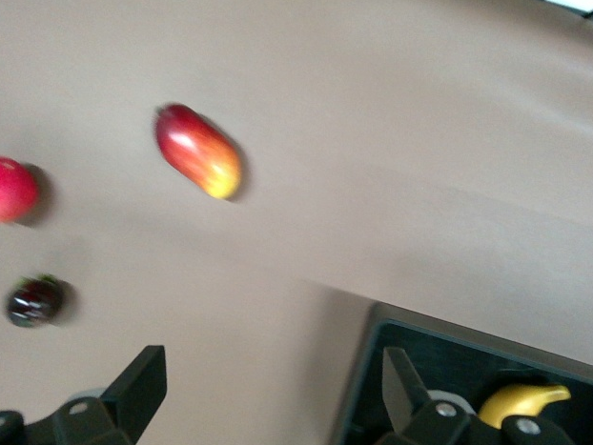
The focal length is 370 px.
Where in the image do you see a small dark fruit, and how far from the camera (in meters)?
[34,300], 0.440 meters

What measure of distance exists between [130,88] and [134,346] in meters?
0.328

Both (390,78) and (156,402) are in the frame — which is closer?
(156,402)

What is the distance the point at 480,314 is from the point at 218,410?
0.346 metres

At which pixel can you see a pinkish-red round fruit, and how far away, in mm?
(9, 189), 426 mm

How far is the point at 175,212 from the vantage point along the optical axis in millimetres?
461

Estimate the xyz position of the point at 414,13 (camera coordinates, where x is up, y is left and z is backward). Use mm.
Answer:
(238, -134, -421)

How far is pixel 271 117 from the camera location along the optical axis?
1.451ft

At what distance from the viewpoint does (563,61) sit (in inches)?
16.05

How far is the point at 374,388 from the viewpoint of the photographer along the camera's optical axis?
1.464 ft

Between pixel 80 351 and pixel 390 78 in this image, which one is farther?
pixel 80 351

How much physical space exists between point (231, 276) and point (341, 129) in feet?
0.733

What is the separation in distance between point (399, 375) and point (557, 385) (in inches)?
15.78

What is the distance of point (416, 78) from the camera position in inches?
16.70

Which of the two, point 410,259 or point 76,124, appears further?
point 76,124

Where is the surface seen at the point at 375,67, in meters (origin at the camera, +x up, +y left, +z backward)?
(0.180, -0.091, -0.428)

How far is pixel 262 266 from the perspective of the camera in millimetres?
454

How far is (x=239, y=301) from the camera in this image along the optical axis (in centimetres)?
45.9

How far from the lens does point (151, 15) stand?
45.0 cm

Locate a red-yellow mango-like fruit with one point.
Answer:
(197, 150)
